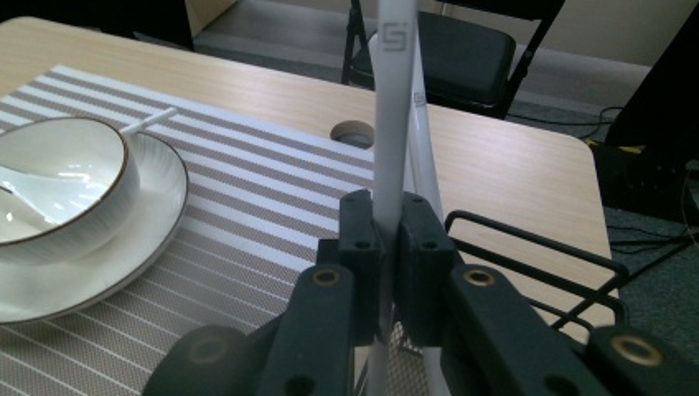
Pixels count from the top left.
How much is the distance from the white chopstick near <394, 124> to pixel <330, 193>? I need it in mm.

Estimated: 253mm.

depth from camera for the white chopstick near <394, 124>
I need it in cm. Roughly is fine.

Approximately 8cm.

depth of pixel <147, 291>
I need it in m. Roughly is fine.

0.27m or so.

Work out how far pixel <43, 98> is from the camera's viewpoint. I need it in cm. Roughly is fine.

Pixel <43, 98> sits about 41cm away.

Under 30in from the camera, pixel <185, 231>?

yes

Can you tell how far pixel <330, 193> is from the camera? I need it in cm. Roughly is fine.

33cm from the camera.

